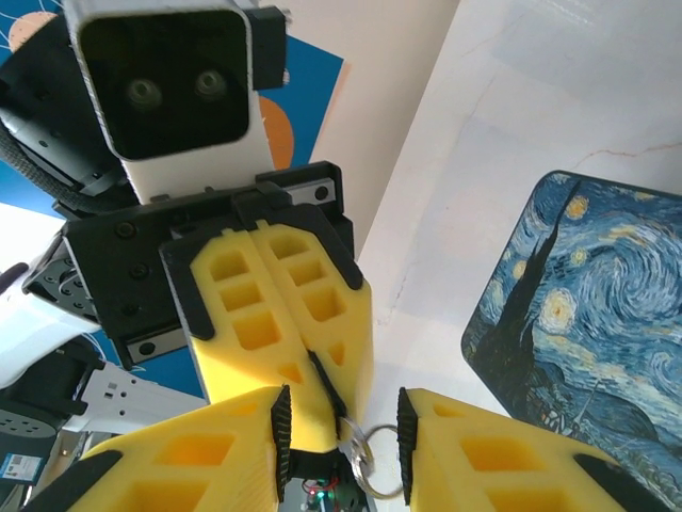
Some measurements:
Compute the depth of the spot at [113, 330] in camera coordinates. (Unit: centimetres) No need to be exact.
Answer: 15 centimetres.
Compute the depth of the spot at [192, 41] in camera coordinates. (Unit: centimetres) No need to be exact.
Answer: 11 centimetres.
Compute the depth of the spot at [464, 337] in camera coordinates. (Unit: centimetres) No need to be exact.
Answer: 28 centimetres.
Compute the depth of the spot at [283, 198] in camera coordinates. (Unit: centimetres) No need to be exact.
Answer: 14 centimetres.
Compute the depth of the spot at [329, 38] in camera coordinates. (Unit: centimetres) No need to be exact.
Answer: 70 centimetres.
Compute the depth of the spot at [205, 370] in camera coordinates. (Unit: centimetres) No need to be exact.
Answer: 10 centimetres.
